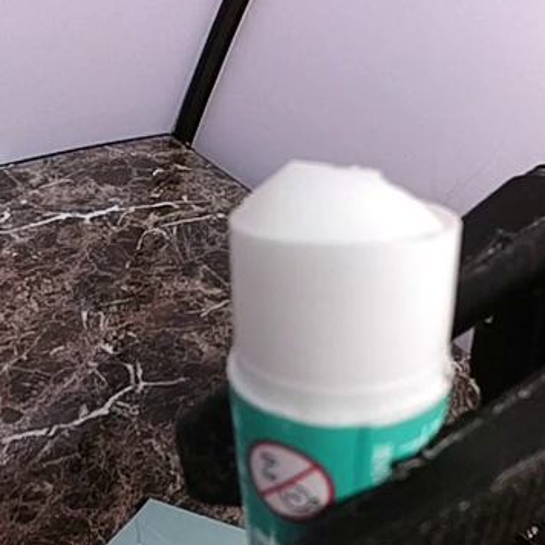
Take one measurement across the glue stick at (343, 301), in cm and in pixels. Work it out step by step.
Actual size ≈ 3.4 cm
Opposite edges: (339, 501), (346, 167)
Size in pixels = sqrt((346 - 339)^2 + (501 - 167)^2) = 334 px
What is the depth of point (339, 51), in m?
0.69
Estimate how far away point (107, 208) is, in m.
0.59
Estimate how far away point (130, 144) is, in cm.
72.7
